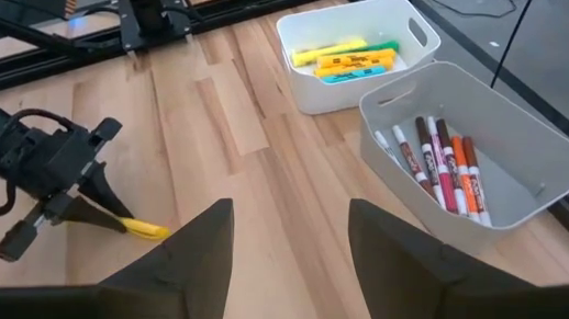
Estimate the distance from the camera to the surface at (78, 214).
365mm
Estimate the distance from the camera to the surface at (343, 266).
373mm
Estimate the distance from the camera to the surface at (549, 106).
1613mm
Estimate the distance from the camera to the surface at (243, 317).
348mm
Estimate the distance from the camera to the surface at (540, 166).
389mm
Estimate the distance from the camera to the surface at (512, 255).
372mm
